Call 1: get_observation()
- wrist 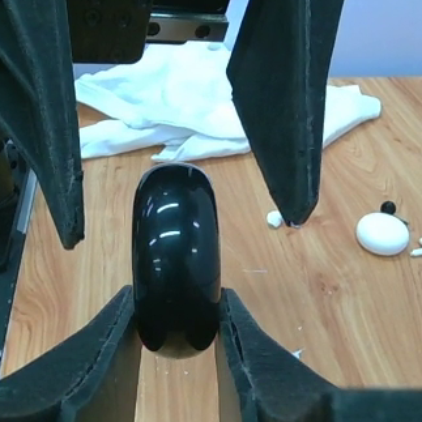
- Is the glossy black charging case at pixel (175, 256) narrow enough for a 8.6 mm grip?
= no
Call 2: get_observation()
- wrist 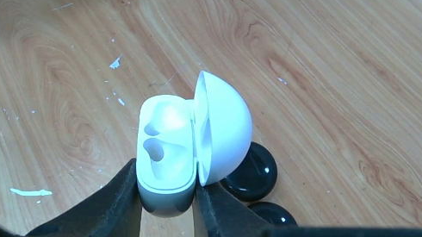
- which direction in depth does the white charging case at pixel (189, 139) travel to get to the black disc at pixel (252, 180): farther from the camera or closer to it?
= farther
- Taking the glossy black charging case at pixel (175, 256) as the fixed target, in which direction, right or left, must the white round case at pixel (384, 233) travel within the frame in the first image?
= left
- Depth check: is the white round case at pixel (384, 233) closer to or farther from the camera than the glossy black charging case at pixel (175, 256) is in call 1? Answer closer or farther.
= farther
